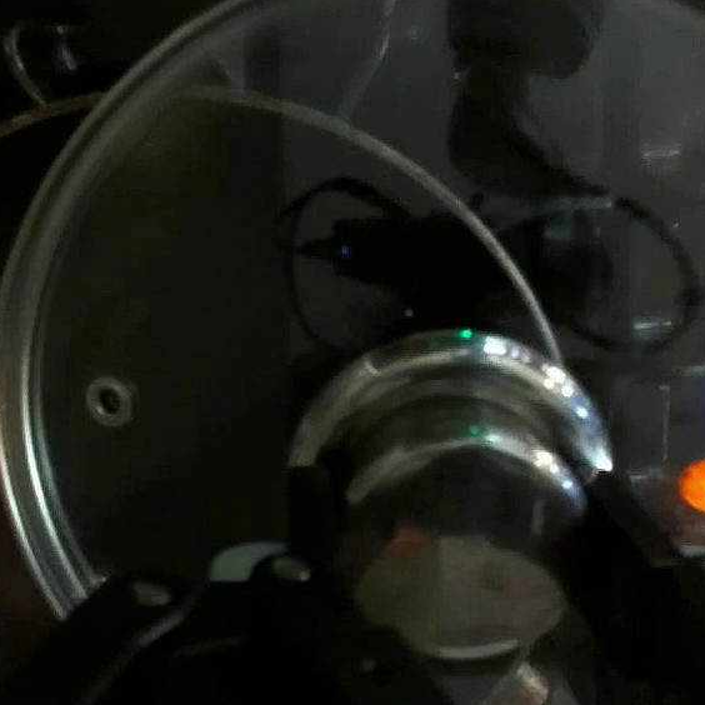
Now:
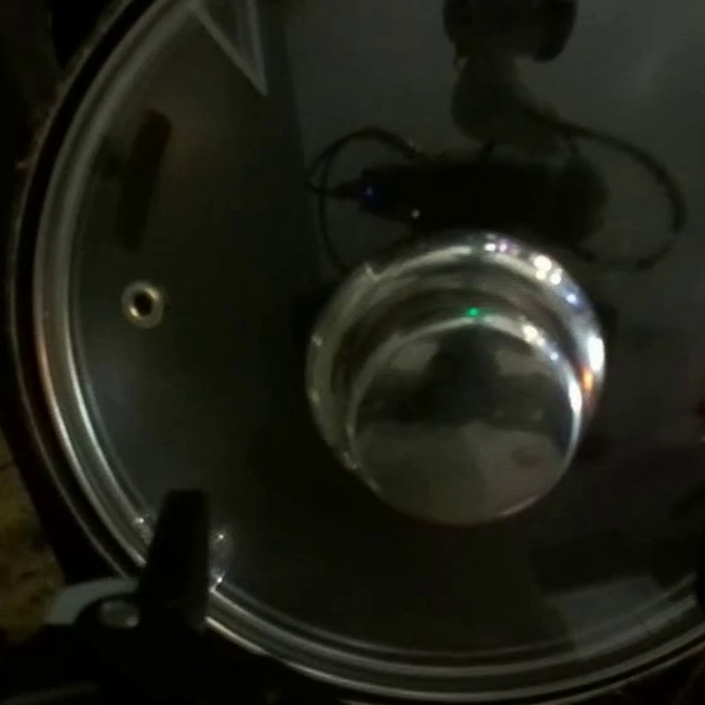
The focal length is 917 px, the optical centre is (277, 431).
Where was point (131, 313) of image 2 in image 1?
moved
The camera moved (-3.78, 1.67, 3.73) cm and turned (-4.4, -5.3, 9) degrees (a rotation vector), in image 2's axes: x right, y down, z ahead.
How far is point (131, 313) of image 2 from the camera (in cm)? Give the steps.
Match in image 1: it moved, so can't triangulate
Estimated depth ≈ 21.7 cm
